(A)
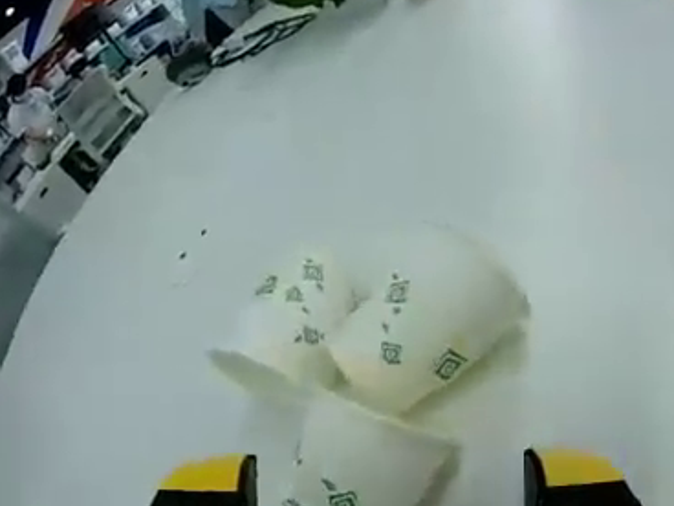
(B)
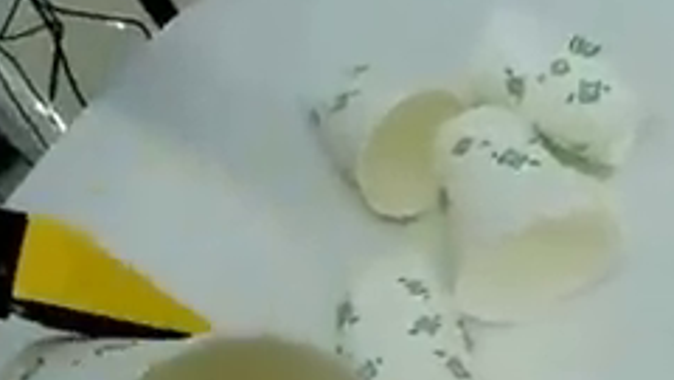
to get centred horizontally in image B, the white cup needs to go left.
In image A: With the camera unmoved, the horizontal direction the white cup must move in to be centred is left.
